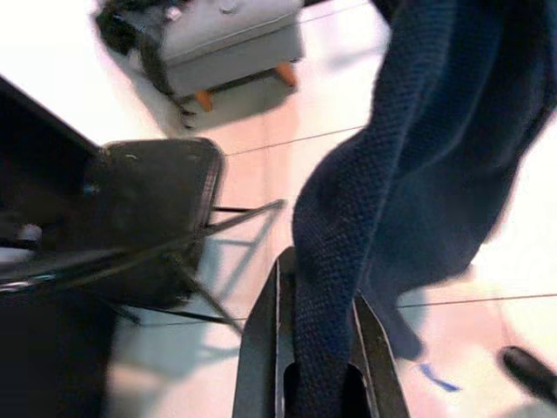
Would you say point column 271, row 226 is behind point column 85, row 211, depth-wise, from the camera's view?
Yes
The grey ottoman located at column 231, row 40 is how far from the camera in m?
~0.968 m
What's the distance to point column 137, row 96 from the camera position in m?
~1.130 m
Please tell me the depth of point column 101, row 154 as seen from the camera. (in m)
~0.868 m
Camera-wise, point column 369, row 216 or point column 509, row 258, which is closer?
Point column 369, row 216
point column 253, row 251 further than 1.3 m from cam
No
